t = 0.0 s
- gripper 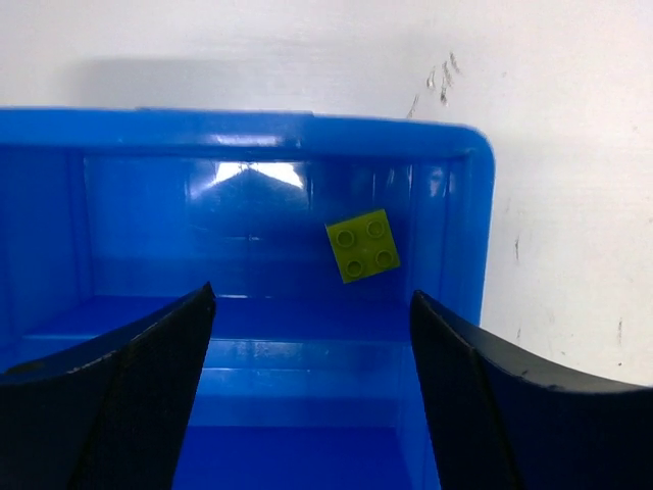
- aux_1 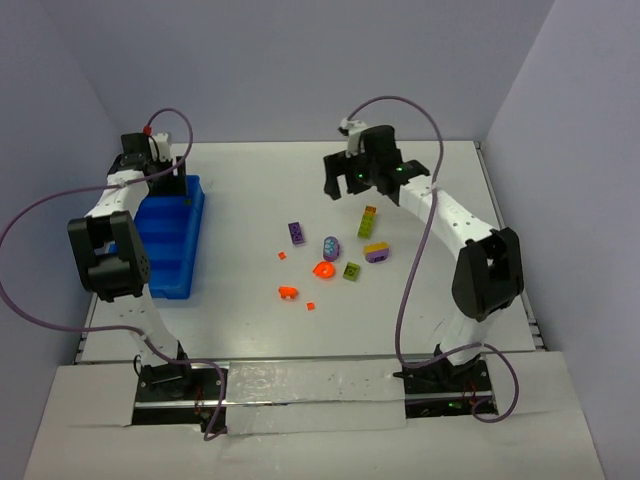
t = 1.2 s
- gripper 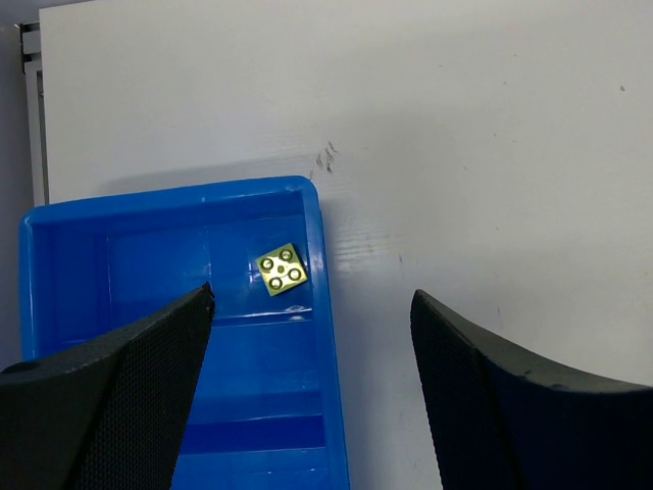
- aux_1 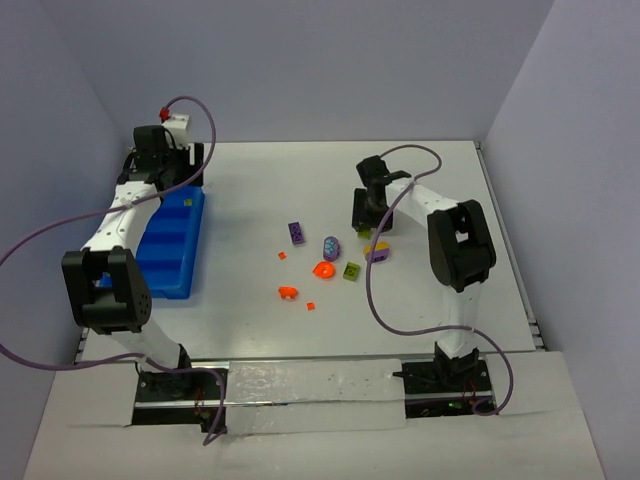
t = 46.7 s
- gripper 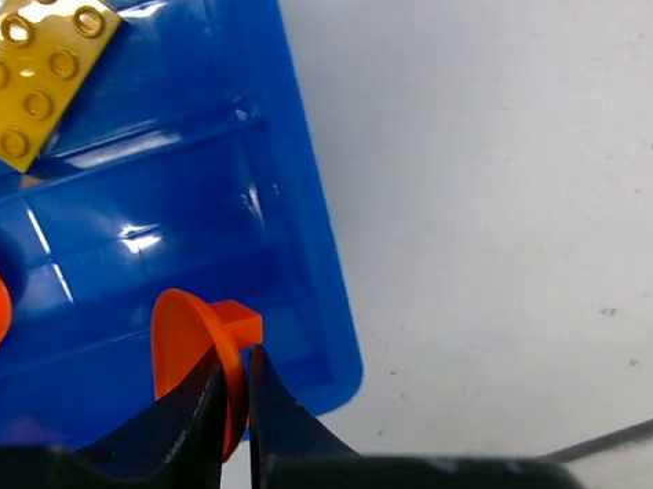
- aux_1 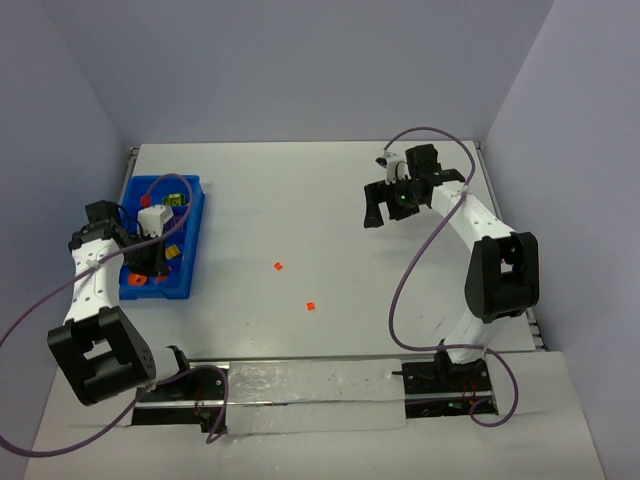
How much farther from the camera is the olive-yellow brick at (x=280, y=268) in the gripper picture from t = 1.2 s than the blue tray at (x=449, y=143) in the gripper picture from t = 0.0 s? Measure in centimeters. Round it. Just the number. 17
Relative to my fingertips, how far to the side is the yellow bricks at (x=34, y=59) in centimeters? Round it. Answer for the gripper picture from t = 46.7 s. left 7
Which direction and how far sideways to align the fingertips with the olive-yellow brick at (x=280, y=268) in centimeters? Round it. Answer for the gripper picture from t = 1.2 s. left 3
